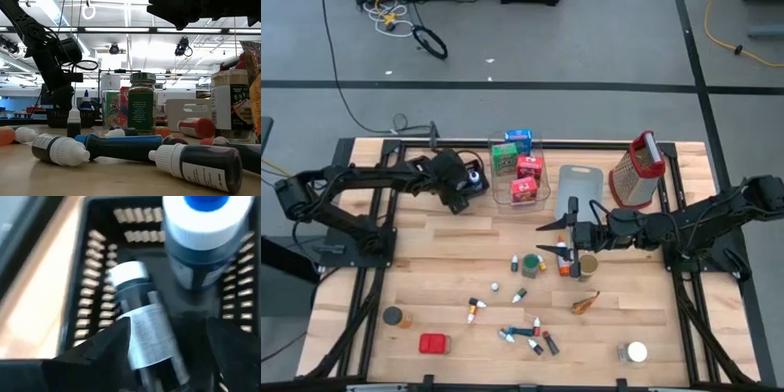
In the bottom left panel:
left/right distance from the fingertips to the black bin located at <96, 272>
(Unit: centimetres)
left: 5.4
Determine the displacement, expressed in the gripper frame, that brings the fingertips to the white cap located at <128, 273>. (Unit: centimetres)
left: 2.8, up: 2.8, forward: 2.3
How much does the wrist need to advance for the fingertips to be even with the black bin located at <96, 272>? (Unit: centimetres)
3.3
